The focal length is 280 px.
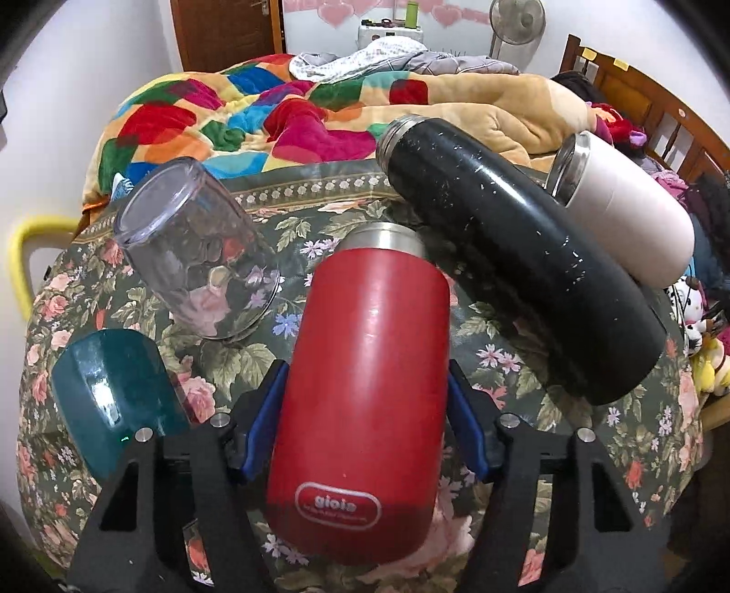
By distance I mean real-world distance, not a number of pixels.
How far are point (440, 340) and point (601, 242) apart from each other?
16.3cm

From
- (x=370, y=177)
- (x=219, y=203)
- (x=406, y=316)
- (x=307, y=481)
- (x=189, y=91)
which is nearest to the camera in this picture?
(x=307, y=481)

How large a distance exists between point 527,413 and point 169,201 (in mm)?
196

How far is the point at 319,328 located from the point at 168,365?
0.12 metres

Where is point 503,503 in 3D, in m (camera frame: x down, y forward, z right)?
(0.046, 0.043, 0.030)

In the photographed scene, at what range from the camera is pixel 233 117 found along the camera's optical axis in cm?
48.0

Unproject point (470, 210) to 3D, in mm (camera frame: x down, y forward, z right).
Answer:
(-42, 131, 53)

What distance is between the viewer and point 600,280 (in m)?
0.09

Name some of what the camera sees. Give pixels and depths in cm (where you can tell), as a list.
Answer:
- red cup (365, 383): 7.7 cm
- white flask (633, 214)
- floral cloth (320, 237): 17.3 cm
- black flask (524, 256): 11.5 cm
- clear glass (196, 250)
- teal cup (114, 392)

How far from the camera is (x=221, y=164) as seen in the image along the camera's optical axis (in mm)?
354

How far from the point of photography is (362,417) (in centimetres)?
7.2

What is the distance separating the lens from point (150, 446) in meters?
0.05

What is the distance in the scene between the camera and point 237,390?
5.07 inches

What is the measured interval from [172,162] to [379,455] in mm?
147

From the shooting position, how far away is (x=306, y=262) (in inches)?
6.49

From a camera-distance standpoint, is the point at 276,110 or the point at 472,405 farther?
the point at 276,110

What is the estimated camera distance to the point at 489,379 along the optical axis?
0.13m

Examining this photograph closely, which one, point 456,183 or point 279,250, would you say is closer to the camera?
point 456,183
